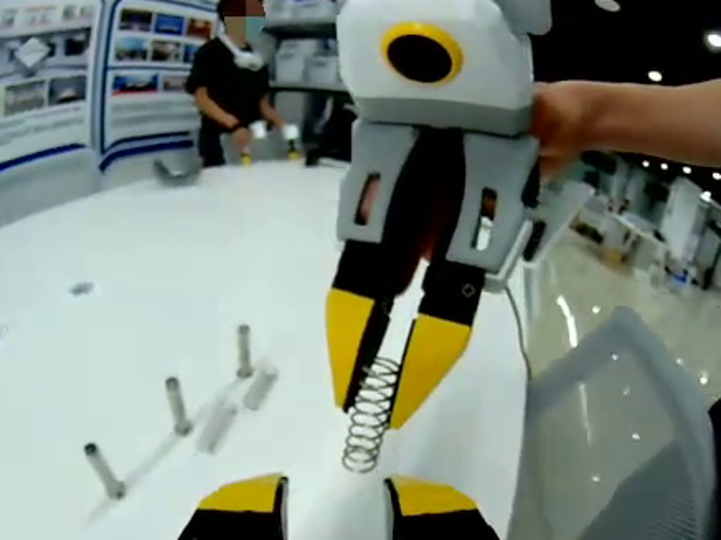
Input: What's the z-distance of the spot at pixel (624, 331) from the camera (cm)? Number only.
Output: 30.2
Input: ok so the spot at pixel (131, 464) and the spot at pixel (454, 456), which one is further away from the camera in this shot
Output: spot at pixel (454, 456)
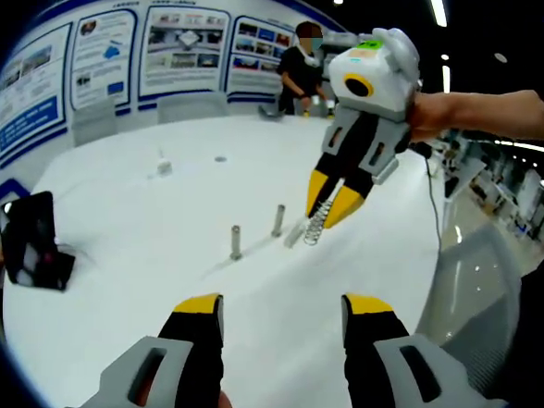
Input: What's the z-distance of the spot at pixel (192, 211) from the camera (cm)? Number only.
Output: 34.4
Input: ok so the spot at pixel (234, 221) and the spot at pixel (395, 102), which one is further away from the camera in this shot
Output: spot at pixel (234, 221)
